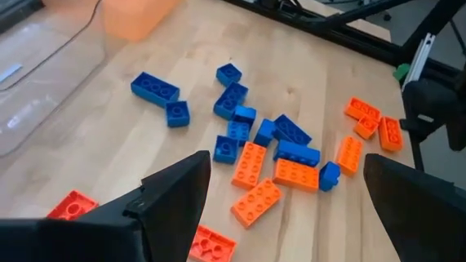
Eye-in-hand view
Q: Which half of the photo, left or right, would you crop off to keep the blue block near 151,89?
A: right
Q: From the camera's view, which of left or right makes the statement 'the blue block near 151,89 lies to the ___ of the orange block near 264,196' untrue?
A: right
